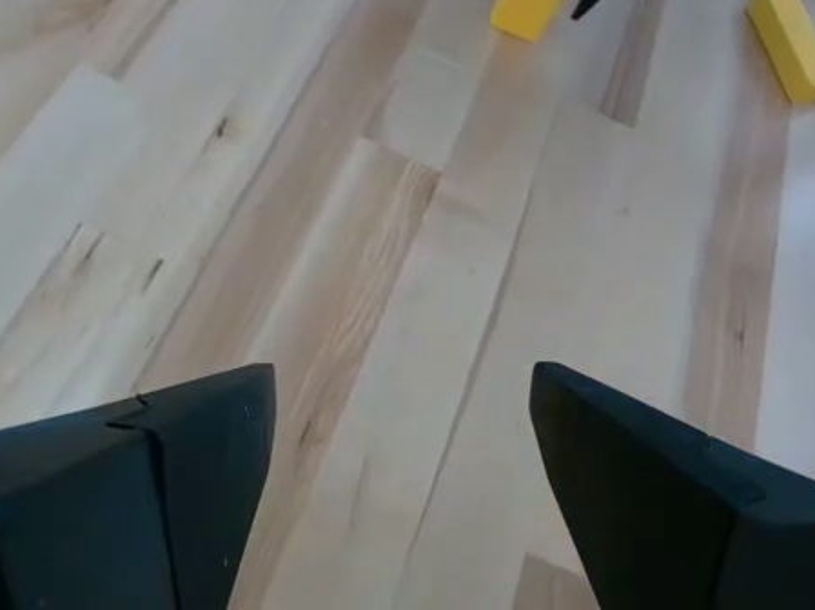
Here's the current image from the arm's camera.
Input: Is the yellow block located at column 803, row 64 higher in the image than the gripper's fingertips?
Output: Yes.
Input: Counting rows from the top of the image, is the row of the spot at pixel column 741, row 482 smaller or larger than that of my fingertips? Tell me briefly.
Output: The row number is larger for the spot at pixel column 741, row 482.
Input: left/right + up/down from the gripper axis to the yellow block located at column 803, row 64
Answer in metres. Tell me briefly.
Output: Move 0.254 m right and 0.063 m up.
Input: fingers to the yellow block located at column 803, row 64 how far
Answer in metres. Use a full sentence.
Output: Measured at the fingertips, my distance to the yellow block located at column 803, row 64 is 0.376 m.
